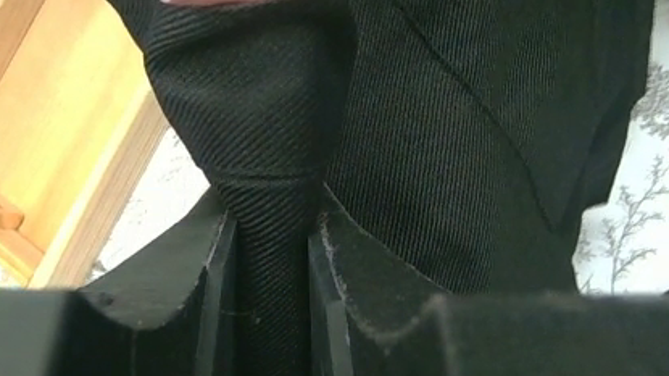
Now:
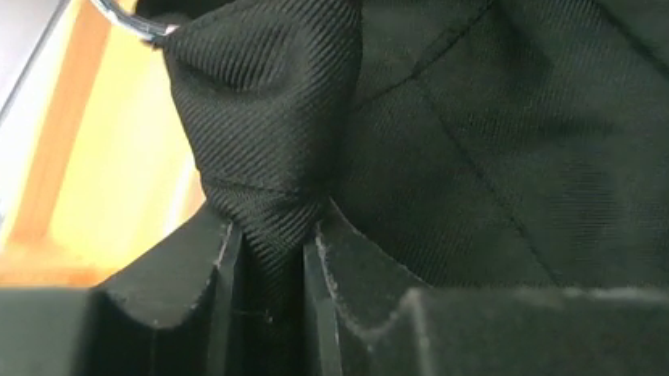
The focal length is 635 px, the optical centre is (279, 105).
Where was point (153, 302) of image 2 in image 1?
on the gripper
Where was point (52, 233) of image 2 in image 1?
out of view
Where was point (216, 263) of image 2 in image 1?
on the gripper
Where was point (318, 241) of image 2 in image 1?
on the gripper
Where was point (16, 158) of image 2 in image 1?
out of view
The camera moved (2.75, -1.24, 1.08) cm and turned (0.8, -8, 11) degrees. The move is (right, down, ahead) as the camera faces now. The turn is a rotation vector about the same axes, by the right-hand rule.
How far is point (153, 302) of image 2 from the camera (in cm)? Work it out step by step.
Match in image 1: it moves with the camera, so can't triangulate
Depth ≈ 7.2 cm
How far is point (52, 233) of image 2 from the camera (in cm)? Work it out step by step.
Match in image 1: out of view, so can't triangulate
Depth ≈ 71.7 cm
